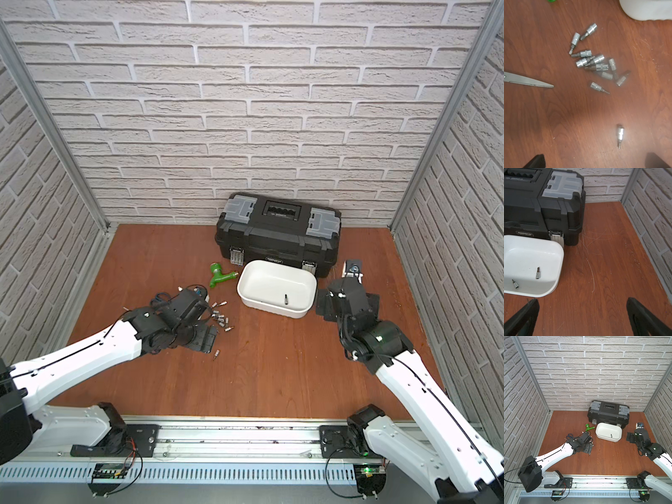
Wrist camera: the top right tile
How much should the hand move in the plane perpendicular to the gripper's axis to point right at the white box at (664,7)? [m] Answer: Approximately 0.094 m right and 0.115 m up.
